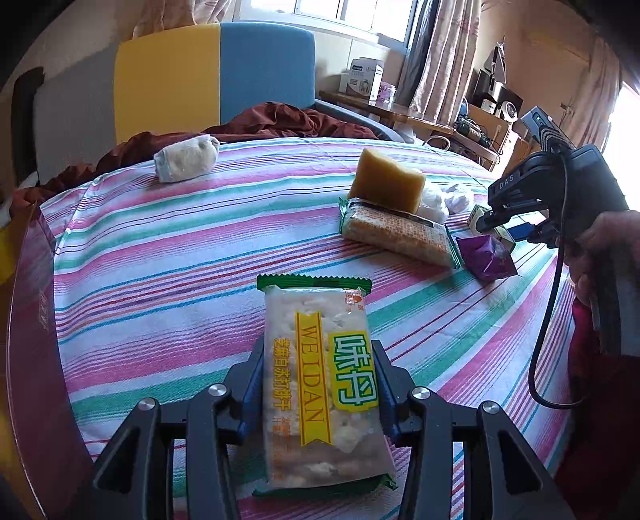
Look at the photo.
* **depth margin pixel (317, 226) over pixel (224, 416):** 13.9 centimeters
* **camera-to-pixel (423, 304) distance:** 16.1 centimeters
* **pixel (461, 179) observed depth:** 39.2 centimeters
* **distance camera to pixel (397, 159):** 37.7 centimeters
